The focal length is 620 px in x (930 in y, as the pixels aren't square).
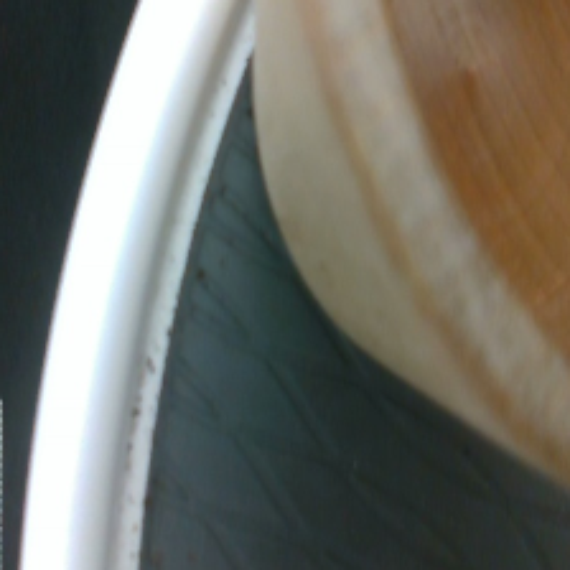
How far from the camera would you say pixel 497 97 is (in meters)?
0.088

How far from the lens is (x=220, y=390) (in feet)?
0.345

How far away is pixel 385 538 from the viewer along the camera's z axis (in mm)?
108

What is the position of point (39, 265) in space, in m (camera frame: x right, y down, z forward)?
(-0.112, -0.006, 0.278)

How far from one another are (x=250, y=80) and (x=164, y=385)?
0.121 ft

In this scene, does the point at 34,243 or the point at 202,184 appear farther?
the point at 34,243

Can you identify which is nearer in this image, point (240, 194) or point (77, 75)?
point (240, 194)

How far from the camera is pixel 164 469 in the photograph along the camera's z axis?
0.104 meters

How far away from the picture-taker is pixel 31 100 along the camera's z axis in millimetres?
280

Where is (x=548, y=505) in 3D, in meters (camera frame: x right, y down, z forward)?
(0.044, 0.025, 0.110)

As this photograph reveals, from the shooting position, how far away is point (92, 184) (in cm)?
9.5

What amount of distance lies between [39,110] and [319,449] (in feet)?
0.724

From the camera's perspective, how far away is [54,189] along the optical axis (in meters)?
0.279

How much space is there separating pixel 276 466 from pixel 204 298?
23 mm

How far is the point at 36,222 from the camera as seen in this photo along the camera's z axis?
279 mm

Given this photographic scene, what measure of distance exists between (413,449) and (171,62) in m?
0.059

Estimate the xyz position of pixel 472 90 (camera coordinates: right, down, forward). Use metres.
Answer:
(0.025, -0.018, 0.088)

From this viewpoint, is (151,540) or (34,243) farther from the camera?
(34,243)

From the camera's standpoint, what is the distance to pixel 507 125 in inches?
3.48

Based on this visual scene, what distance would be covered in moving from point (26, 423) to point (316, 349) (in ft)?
0.691

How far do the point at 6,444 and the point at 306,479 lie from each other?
21.2cm
